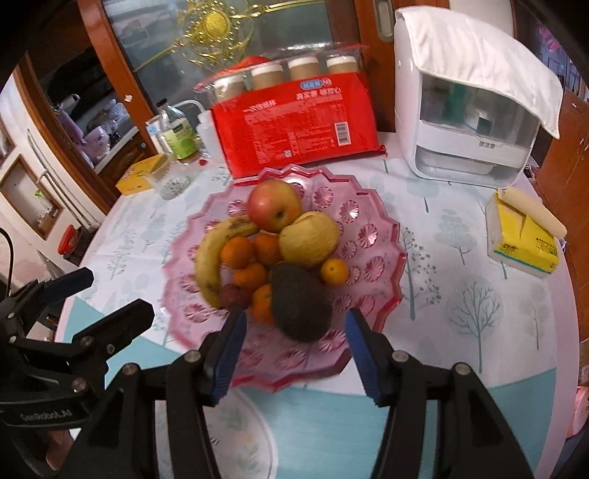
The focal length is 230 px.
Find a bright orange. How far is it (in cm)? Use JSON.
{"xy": [236, 255], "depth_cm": 25.0}
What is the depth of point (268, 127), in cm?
33.3
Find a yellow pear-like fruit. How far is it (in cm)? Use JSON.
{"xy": [311, 238], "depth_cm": 22.7}
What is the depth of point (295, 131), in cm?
33.9
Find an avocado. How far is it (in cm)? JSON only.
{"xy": [301, 305], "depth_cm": 18.7}
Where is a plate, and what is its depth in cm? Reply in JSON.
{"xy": [272, 361], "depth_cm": 18.9}
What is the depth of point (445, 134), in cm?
23.4
